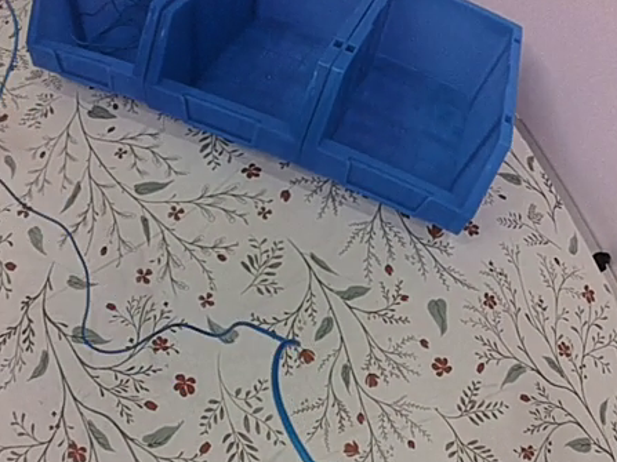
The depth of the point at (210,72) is 47.2 cm.
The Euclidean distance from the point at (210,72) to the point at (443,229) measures 28.6 cm.
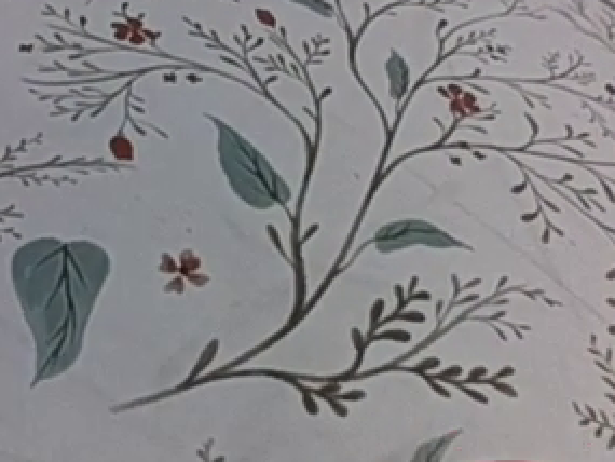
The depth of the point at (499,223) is 19.7 cm.
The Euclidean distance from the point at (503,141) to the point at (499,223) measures 4.1 cm.
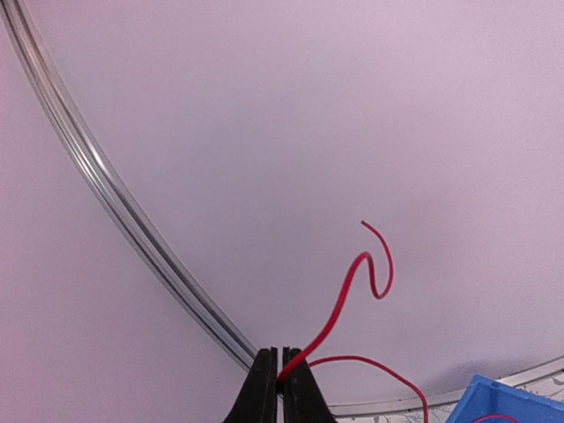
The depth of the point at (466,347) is 34.7 cm.
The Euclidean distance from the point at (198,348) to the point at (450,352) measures 38.2 cm.
